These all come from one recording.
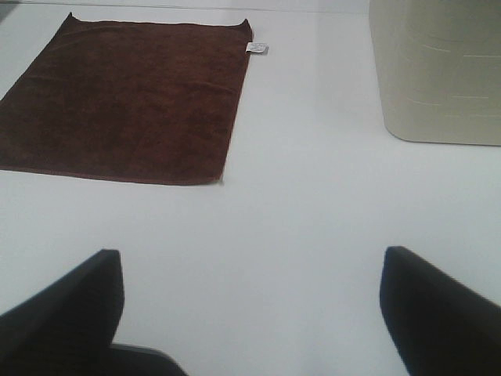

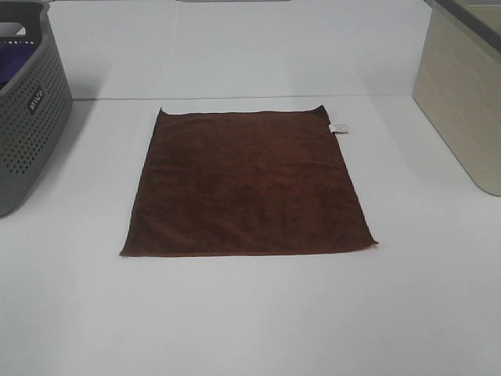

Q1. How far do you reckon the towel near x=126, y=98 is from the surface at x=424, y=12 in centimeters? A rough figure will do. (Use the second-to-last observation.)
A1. 37 cm

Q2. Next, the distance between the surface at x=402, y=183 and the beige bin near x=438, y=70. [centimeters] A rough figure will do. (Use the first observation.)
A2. 12 cm

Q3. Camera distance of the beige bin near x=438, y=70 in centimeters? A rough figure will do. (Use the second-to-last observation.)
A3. 39 cm

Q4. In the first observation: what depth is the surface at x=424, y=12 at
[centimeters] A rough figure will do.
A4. 35 cm

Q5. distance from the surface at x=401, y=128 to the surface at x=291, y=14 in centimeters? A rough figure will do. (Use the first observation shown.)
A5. 31 cm

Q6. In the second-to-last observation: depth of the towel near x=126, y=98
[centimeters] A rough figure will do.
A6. 53 cm

